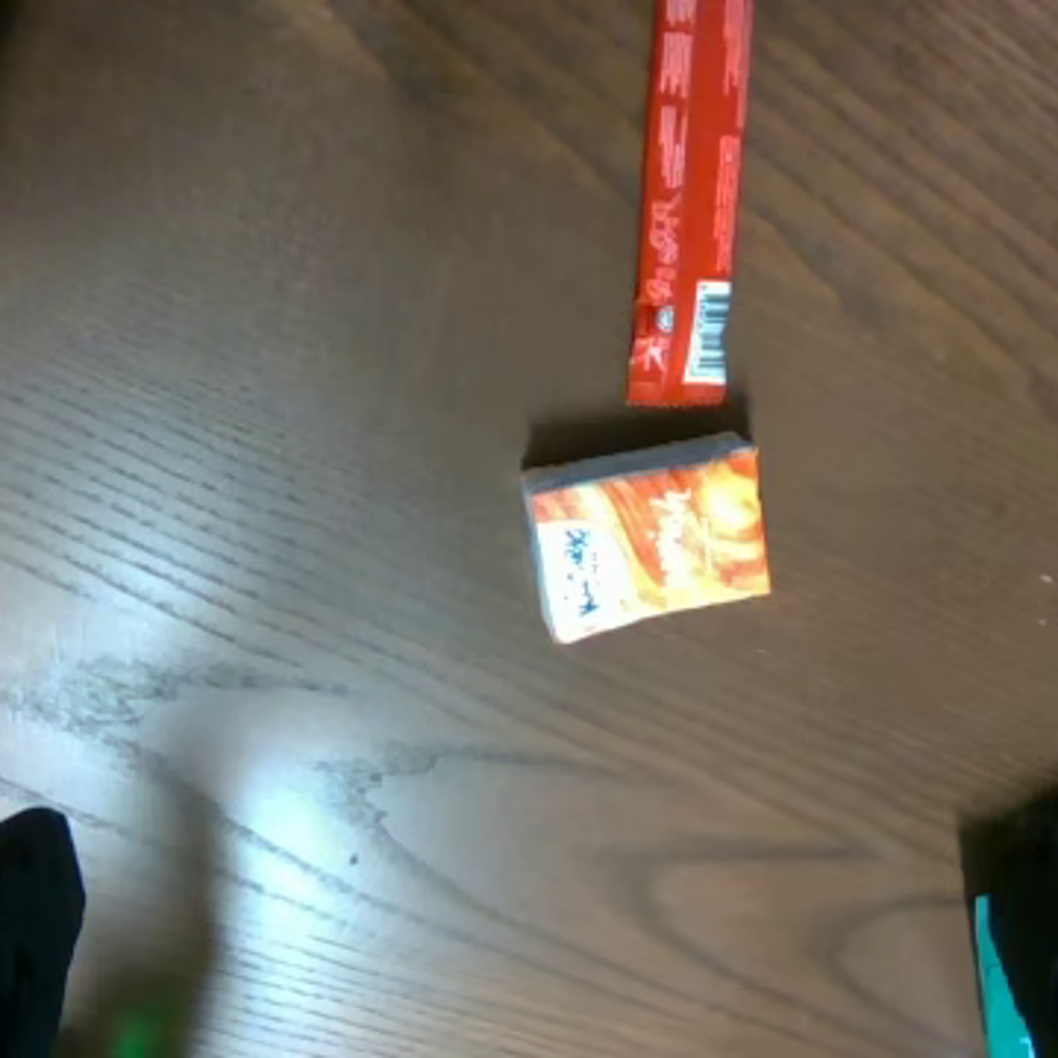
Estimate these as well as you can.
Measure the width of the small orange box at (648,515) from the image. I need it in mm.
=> 51
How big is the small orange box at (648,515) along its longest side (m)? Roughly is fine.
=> 0.07
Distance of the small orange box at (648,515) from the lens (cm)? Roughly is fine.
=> 29
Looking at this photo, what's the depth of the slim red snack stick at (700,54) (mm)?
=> 281
